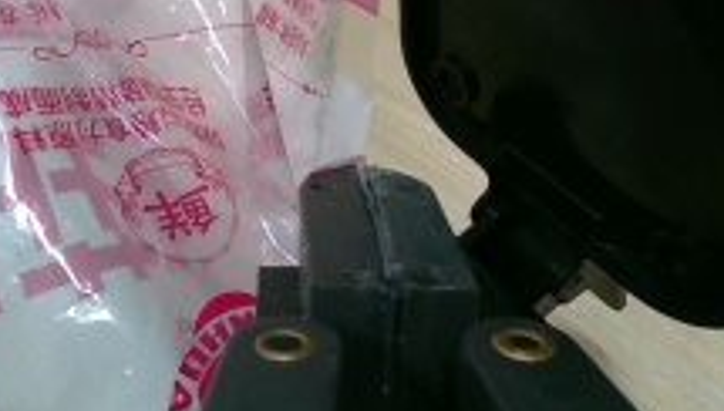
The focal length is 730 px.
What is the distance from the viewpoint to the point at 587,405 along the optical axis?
64 mm

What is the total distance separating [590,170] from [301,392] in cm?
6.8

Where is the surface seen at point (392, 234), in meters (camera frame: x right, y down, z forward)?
(0.003, 0.003, 0.091)

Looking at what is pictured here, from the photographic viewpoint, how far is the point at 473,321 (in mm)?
81

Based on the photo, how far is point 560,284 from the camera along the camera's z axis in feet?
0.428

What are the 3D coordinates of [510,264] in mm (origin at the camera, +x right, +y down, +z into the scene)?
(26, 10, 136)

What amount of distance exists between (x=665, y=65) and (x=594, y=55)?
1.1 centimetres

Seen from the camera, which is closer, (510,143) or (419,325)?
(419,325)

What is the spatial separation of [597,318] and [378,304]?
0.147m

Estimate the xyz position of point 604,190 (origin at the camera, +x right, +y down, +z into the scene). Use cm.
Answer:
(3.6, -0.2, 11.5)

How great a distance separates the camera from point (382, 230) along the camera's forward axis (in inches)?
3.62

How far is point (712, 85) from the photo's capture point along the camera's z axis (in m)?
0.087

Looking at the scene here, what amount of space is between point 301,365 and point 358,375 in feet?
0.045

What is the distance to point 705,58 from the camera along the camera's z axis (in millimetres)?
85

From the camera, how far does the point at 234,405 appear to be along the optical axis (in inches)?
2.47

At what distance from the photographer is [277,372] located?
68 millimetres

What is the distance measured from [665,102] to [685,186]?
13mm

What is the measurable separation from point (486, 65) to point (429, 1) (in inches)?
0.59

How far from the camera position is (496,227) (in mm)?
138
